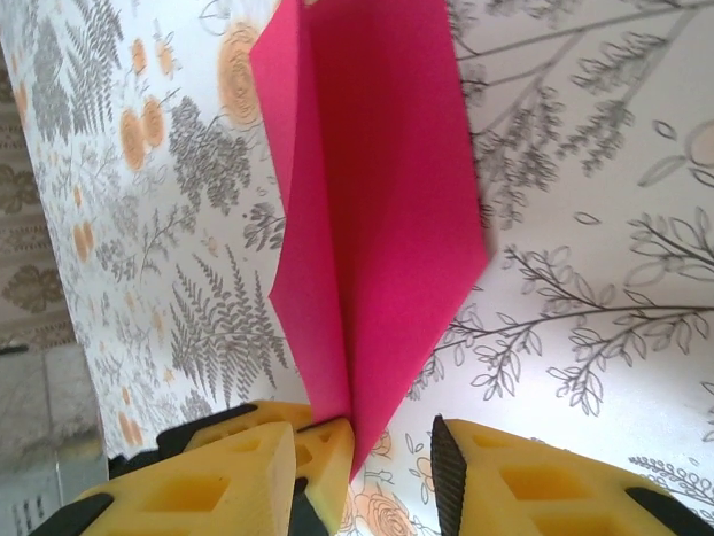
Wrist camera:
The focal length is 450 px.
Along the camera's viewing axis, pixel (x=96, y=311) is 18.5 inches out.
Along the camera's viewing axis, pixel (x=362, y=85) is 5.7 inches out.
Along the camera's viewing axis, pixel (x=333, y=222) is 6.6 inches out.
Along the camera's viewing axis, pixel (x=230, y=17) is 7.6 inches out.
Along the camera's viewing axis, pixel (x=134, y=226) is 13.1 inches out.
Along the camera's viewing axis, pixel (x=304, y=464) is 6.2 inches out.
